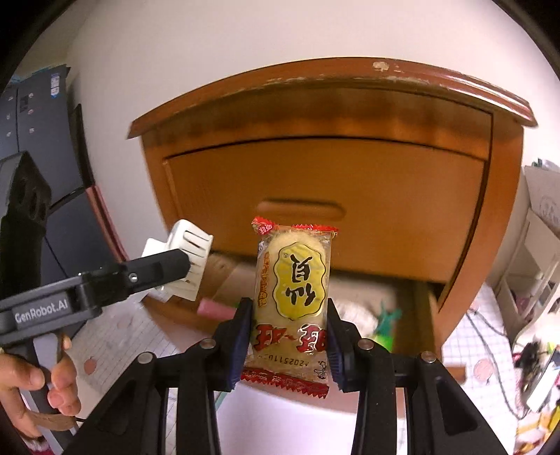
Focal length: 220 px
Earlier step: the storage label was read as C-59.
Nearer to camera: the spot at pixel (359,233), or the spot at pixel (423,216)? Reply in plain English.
Checking the spot at pixel (359,233) against the spot at pixel (423,216), the one with less depth is the spot at pixel (423,216).
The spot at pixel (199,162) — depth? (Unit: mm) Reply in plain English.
Measured from the camera, the spot at pixel (199,162) is 226 mm away.
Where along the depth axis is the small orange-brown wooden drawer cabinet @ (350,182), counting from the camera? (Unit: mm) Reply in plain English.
In this image, the depth of the small orange-brown wooden drawer cabinet @ (350,182) is roughly 183 mm.
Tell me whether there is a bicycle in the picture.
No, there is no bicycle in the picture.
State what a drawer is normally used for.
Storing things
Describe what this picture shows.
A black gripper holds a clear packet with red and yellow printing in front of an open wooden compartment with several items inside, while a hand grips a black handle on the left.
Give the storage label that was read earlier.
C-59
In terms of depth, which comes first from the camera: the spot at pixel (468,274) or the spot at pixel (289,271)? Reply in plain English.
Comparing the spot at pixel (468,274) and the spot at pixel (289,271), the smaller distance from the camera belongs to the spot at pixel (289,271).
